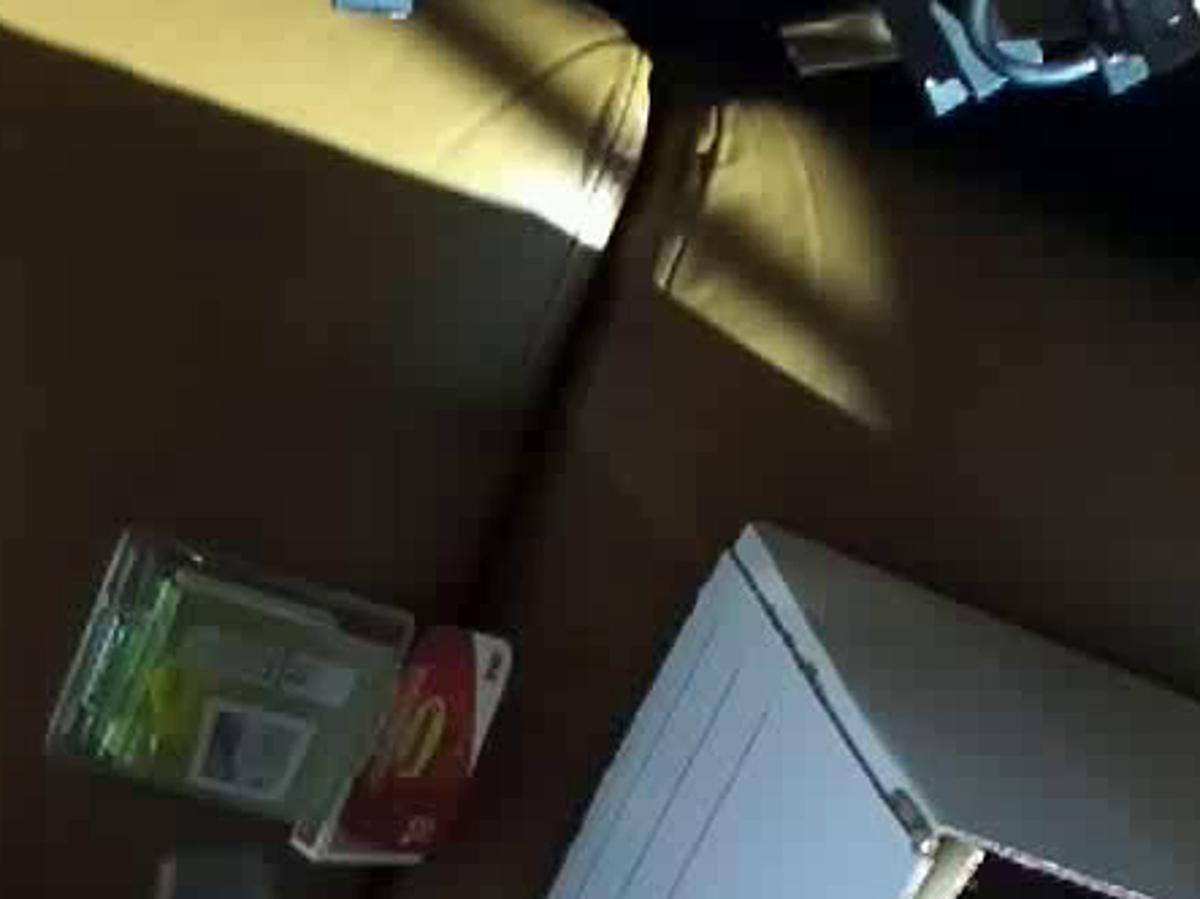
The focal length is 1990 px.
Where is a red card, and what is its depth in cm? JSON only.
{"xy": [415, 762], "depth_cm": 81.9}
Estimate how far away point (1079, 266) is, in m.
0.823
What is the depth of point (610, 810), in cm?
83.7
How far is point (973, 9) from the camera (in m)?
0.494
